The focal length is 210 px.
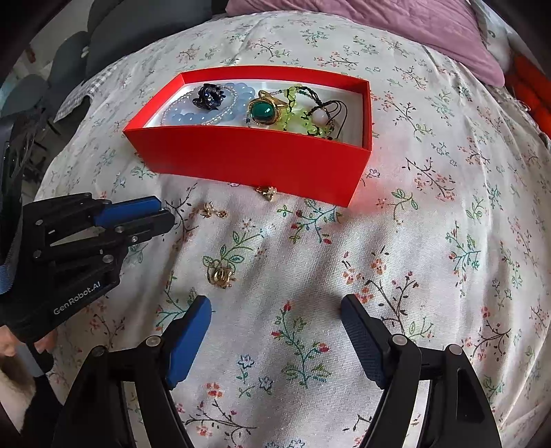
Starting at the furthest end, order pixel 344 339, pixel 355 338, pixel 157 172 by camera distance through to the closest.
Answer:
pixel 157 172 > pixel 344 339 > pixel 355 338

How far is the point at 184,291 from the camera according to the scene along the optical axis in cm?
13.1

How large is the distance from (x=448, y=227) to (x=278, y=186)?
0.137m

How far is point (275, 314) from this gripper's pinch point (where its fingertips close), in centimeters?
0.9

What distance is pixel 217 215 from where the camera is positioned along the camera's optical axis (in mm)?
147

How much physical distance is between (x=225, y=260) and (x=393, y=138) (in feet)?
0.601

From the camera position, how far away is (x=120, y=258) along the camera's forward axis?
3.80 inches

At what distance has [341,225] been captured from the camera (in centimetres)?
13.6

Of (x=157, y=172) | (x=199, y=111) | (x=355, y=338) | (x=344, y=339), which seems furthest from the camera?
(x=157, y=172)

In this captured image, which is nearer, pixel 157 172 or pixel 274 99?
pixel 274 99

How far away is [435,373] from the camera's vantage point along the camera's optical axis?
0.053m

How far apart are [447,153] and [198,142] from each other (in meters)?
0.231

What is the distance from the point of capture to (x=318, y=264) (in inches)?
5.09

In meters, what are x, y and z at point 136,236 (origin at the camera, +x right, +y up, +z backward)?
(-0.091, 0.004, -0.117)

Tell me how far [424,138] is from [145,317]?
295 millimetres

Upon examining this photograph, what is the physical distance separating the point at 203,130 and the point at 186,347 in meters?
0.115

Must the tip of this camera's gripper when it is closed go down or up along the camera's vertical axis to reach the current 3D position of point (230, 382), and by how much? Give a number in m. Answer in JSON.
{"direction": "down", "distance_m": 0.051}

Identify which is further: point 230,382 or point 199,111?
point 199,111

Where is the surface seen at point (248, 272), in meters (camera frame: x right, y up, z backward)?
(-0.018, -0.019, -0.133)

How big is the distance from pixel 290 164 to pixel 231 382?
0.455ft

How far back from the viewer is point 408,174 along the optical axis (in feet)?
0.483

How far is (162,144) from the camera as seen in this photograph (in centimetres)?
12.8

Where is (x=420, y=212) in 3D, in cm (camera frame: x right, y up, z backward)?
(10.7, 2.2, -13.1)

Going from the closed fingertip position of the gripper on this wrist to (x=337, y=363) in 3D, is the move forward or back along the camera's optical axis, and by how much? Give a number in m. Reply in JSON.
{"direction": "back", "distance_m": 0.023}

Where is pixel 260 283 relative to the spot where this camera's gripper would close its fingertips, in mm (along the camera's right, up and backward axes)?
(-11, 11, -1)

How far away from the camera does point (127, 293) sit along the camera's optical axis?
131mm

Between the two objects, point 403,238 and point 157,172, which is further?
point 157,172
